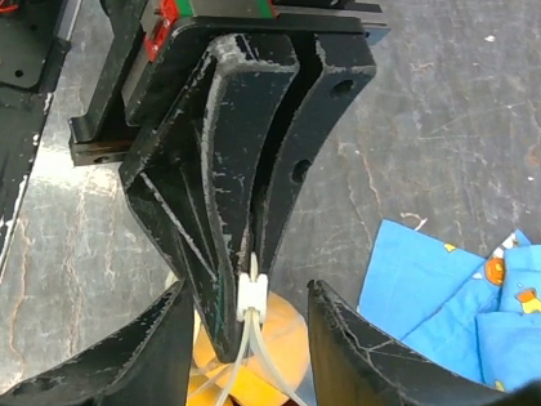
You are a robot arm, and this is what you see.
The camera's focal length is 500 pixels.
**Question:** Depth-wise, how much farther is the surface at x=299, y=99 than the surface at x=475, y=397?
[A] 7.9 cm [B] 18.2 cm [C] 12.0 cm [D] 27.6 cm
**Answer:** [A]

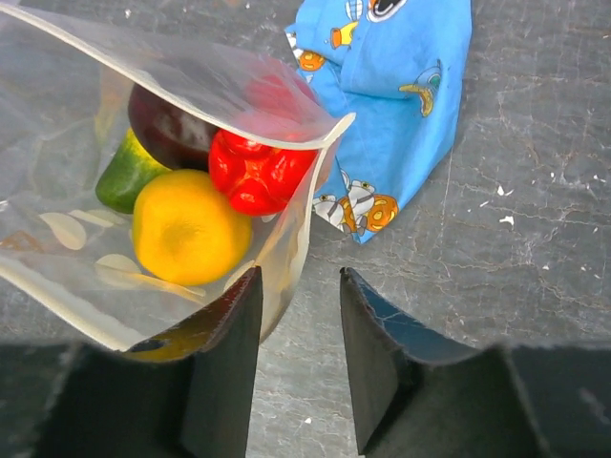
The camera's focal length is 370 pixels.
**Question:** Depth-wise, how much farther is the surface at x=247, y=183 than the surface at x=360, y=428?
[A] 10.5 cm [B] 5.0 cm
**Answer:** [A]

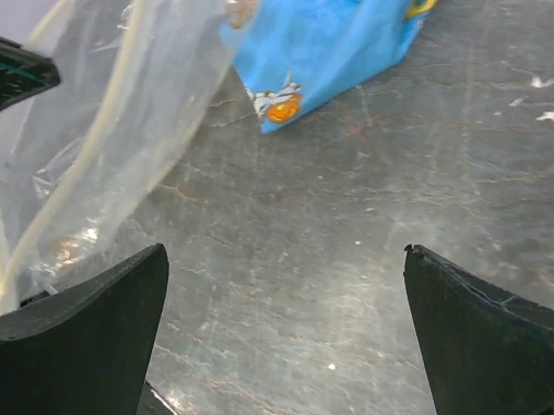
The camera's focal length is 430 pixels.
**Question:** Depth-wise, how much farther is the surface at x=250, y=310 than the surface at x=439, y=87?
[A] 12.4 cm [B] 6.0 cm [C] 2.9 cm
**Answer:** [B]

